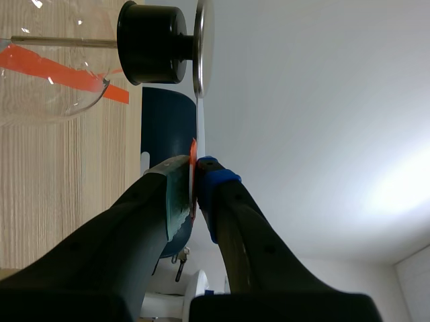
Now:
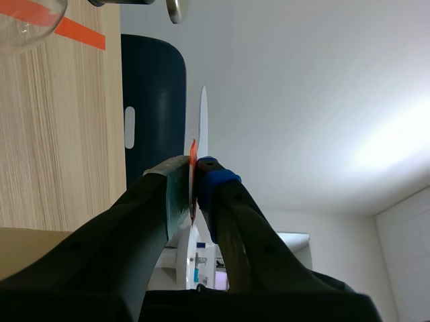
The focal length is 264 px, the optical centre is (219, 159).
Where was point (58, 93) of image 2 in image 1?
[86, 144]
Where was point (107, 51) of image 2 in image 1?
[129, 105]
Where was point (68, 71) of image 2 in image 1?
[96, 124]
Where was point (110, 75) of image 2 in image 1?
[131, 126]
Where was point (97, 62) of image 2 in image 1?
[121, 115]
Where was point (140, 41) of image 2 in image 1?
[158, 92]
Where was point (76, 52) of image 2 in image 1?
[104, 108]
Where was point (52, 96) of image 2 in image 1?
[81, 147]
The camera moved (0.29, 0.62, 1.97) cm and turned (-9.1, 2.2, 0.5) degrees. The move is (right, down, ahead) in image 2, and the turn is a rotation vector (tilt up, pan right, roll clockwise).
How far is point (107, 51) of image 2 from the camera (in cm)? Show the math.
Match in image 1: (129, 105)
Lens distortion: small
With the camera's turn undone = (129, 105) rotated by (9.1, -2.2, -0.5) degrees = (112, 59)
Parallax in y = 59 - 51 = 8 px, too small to triangulate
Estimated depth ≈ 41.0 cm
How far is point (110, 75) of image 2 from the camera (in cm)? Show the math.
Match in image 1: (131, 126)
Lens distortion: small
With the camera's turn undone = (131, 126) rotated by (9.1, -2.2, -0.5) degrees = (116, 82)
Parallax in y = 82 - 75 = 7 px, too small to triangulate
Estimated depth ≈ 42.6 cm
